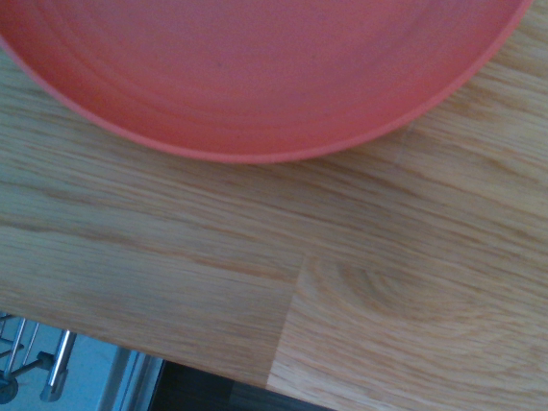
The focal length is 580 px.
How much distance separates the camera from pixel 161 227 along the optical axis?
0.189 meters

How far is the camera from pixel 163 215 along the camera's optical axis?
7.47 inches

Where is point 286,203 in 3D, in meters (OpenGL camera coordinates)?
(0.004, 0.001, -0.190)

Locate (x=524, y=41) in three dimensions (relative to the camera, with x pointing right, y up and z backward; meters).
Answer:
(0.082, 0.054, -0.195)

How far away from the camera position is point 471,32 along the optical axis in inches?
6.92

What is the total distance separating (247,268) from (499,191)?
3.37 inches

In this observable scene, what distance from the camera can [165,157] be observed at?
0.191 meters

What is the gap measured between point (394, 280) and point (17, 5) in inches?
5.61

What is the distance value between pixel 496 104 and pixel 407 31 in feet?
0.125

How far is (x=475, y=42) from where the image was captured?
17.3 centimetres

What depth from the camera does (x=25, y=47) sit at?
0.166m

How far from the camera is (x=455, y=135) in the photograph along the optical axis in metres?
0.192

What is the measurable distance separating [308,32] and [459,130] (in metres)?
0.059

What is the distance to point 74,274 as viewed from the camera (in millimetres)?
188

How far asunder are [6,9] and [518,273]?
6.91 inches

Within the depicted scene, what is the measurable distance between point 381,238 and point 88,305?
97mm

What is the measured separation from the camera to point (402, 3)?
0.193 metres

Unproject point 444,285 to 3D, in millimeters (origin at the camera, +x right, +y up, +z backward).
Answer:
(55, -26, -189)
